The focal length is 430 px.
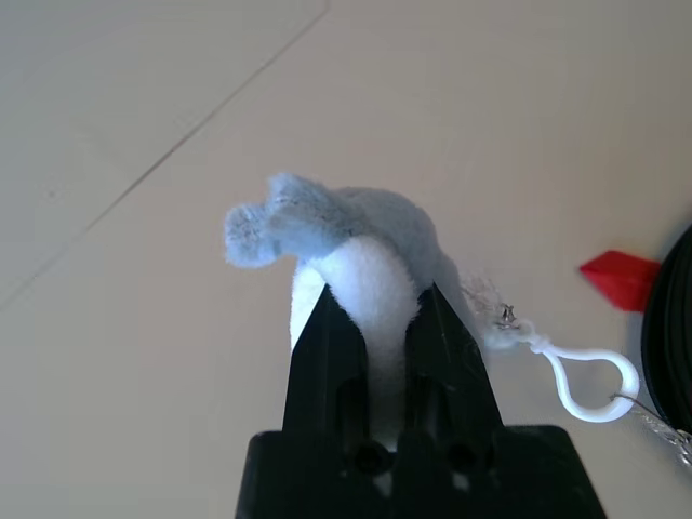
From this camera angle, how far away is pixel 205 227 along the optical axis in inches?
10.37

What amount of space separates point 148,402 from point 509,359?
176mm

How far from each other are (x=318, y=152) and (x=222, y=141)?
77 mm

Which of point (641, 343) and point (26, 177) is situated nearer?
point (641, 343)

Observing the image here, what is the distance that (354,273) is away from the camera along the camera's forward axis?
0.319 ft

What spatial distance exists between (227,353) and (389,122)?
0.168 metres

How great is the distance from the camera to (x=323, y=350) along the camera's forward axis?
87mm

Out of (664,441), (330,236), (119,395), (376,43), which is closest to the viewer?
(330,236)

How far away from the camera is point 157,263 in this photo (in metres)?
0.260

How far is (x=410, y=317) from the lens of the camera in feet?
0.322

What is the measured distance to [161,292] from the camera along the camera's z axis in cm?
24.8

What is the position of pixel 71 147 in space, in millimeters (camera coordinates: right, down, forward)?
(-221, -92, 341)

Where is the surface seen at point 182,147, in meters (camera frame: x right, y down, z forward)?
(-0.119, -0.083, 0.307)

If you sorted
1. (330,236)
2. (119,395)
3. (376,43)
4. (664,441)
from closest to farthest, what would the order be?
(330,236) → (664,441) → (119,395) → (376,43)

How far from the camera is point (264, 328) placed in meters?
0.220

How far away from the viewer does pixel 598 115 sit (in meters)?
0.234

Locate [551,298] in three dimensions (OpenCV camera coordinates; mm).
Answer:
(92, 17, 192)

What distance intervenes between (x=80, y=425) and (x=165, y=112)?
0.757 ft

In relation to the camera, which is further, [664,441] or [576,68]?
[576,68]

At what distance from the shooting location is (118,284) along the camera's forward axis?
0.259 metres

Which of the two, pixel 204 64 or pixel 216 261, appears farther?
pixel 204 64

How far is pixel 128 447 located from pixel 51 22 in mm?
486

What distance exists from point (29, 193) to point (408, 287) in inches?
13.67
